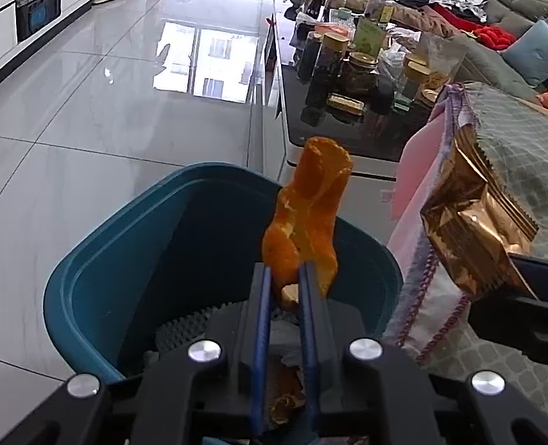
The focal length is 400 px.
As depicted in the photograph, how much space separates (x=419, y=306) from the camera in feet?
0.576

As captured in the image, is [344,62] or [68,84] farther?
[68,84]

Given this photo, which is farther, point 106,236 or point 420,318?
point 106,236

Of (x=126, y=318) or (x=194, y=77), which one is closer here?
(x=126, y=318)

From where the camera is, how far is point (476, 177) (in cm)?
14.4

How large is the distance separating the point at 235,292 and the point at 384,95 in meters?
0.865

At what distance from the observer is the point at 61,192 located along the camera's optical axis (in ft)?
3.644

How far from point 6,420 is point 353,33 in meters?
1.512

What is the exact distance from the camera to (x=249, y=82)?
1852mm

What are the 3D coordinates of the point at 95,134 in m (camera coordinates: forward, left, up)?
(1.339, 0.665, 0.312)

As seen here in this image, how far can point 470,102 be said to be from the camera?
1.215 feet

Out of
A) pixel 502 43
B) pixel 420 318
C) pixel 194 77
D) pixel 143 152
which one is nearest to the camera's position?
pixel 420 318

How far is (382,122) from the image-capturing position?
0.992m

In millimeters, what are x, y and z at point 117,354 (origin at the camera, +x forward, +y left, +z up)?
(311, 134, -117)

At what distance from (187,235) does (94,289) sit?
3.94 inches

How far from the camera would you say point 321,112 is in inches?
37.74

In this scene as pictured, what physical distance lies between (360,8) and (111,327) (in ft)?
6.213

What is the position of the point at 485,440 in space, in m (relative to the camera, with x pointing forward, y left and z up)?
(0.055, -0.036, -0.040)

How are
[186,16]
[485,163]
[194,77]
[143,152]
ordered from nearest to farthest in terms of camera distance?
[485,163] < [143,152] < [194,77] < [186,16]

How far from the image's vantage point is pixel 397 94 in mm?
1017

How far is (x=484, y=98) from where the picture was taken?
0.387m

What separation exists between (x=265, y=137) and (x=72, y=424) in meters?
1.282

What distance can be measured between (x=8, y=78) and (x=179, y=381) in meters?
1.975
